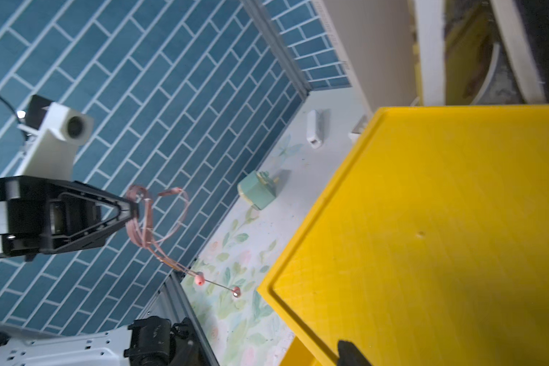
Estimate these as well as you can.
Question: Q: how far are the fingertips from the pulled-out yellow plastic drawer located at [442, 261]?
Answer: 4.8 in

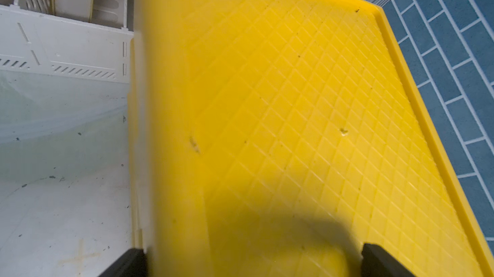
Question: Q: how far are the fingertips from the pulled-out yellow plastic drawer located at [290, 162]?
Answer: 1.5 in

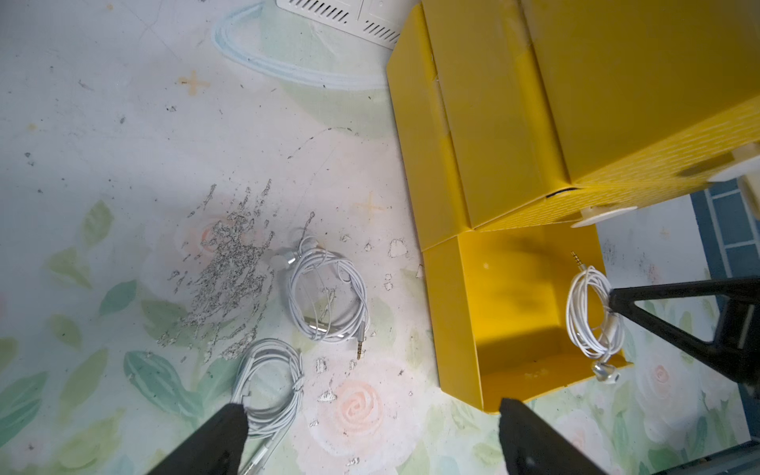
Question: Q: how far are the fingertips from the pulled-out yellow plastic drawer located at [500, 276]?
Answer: 10.1 in

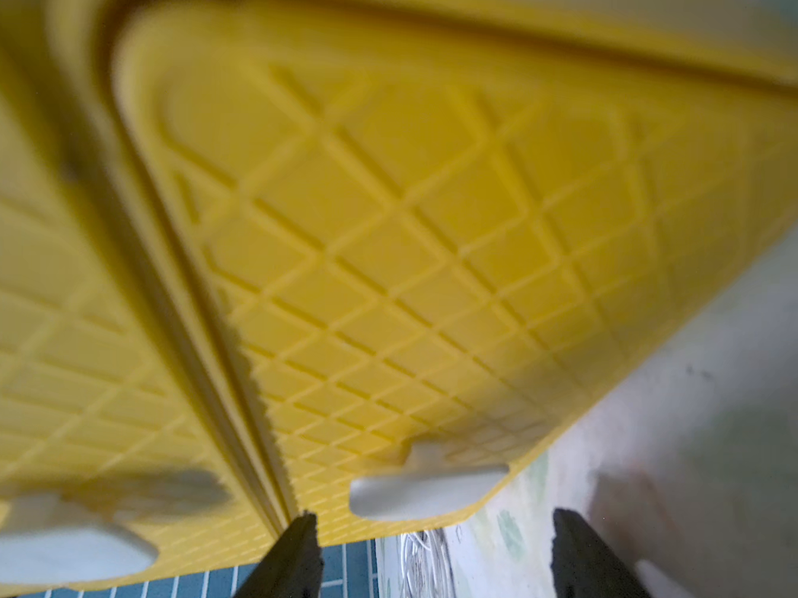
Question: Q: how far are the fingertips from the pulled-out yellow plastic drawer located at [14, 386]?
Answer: 3.2 in

